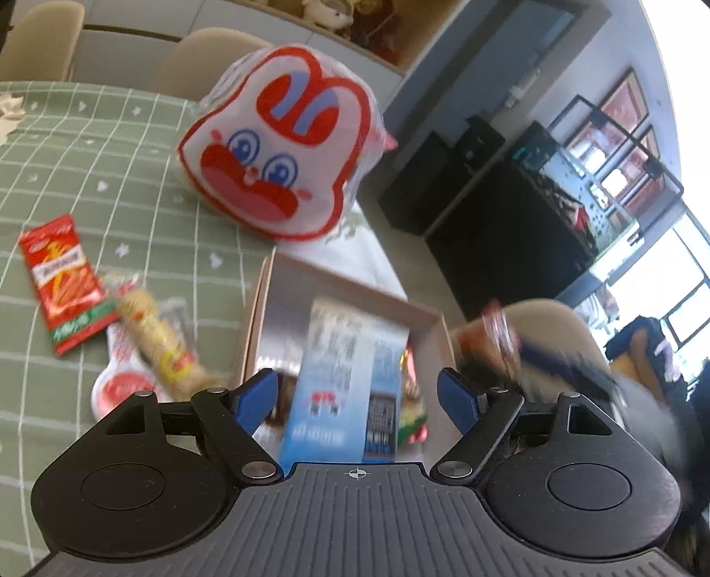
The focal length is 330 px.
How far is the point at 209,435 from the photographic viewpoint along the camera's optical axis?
69 mm

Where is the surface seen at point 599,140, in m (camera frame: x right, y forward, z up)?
(2.073, 2.026, 1.303)

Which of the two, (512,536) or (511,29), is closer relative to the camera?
(512,536)

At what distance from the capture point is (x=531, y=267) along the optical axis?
1.755 m

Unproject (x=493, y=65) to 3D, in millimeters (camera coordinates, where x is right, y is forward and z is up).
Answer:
(1172, 2154, 1940)

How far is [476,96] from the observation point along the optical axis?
231.7cm

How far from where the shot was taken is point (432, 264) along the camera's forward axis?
233.3 centimetres

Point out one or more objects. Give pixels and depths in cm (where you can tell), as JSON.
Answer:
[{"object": "red-and-white packet", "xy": [116, 391], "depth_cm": 17.9}, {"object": "white rabbit-face bag", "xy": [284, 151], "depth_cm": 30.4}, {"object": "blue-and-white packet", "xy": [337, 369]}, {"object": "box", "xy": [262, 302], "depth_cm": 23.6}, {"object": "red stick-snack packet", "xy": [62, 280]}, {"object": "cracker packet", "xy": [155, 342], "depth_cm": 20.4}]

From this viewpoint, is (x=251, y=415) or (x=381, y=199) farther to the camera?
(x=381, y=199)

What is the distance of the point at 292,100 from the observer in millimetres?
280

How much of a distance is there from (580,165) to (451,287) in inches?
49.44

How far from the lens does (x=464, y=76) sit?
2.393 meters

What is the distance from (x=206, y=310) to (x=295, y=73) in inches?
9.47

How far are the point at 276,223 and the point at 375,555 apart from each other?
0.345 metres

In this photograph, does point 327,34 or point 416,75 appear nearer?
point 327,34

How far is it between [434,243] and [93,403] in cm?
241.7

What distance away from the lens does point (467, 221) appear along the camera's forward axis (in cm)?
218.2

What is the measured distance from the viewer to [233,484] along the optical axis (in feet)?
0.190
